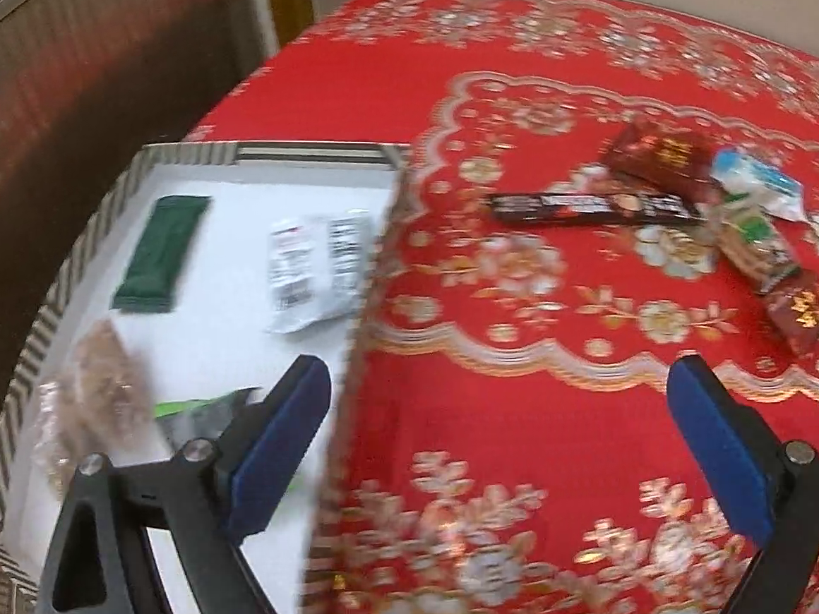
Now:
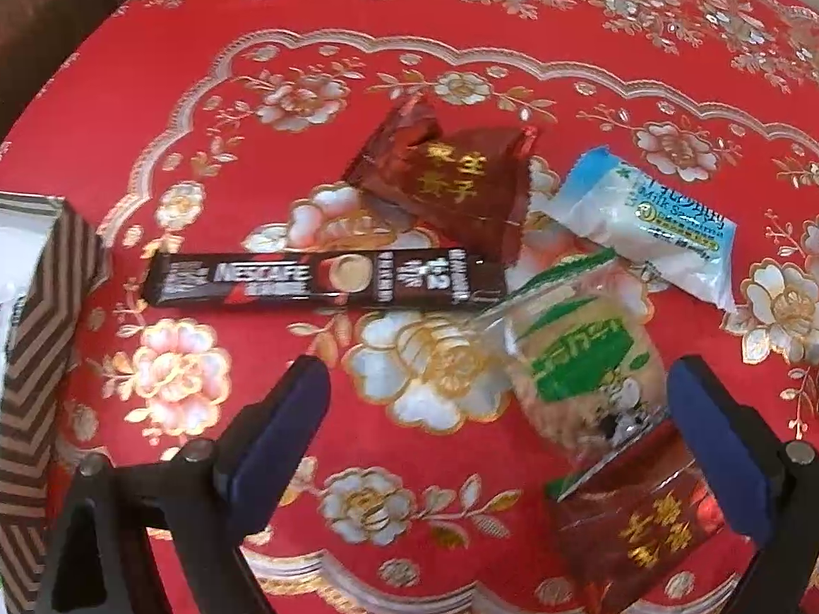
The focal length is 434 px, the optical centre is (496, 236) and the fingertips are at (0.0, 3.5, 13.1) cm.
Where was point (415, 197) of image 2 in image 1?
[656, 165]
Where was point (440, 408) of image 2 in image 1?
[688, 269]
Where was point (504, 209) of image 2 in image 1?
[698, 172]
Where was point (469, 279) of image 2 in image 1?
[685, 207]
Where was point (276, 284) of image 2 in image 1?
[587, 206]
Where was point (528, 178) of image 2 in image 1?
[709, 157]
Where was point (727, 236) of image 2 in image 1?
[799, 191]
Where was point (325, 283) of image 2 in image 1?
[618, 206]
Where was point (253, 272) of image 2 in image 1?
[568, 200]
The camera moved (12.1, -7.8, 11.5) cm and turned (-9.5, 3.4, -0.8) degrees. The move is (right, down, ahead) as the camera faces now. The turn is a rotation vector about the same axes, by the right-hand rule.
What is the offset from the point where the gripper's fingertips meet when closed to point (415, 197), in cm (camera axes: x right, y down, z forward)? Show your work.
Same point in image 1: (656, 165)
Lens distortion: too large to triangulate
Estimated depth ≈ 15.4 cm
Right of the camera = (x - centre x) * depth / focal length = (415 - 496) * 15.4 / 434 = -2.9 cm
Down from the camera = (y - centre y) * depth / focal length = (197 - 236) * 15.4 / 434 = -1.4 cm
From the fingertips = (right, down, depth) - fingertips = (-2.9, -1.4, 15.4) - (0.0, 3.5, 13.1) = (-2.9, -4.9, 2.3) cm
Would closing now pinch that exact spot? no
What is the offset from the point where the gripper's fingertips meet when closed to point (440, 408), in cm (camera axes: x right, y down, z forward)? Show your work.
Same point in image 1: (688, 269)
Lens distortion: too large to triangulate
Estimated depth ≈ 13.7 cm
Right of the camera ≈ -1.9 cm
Down from the camera ≈ 5.8 cm
From the fingertips = (right, down, depth) - fingertips = (-1.9, 5.8, 13.7) - (0.0, 3.5, 13.1) = (-1.9, 2.3, 0.6) cm
Would closing now pinch that exact spot? no
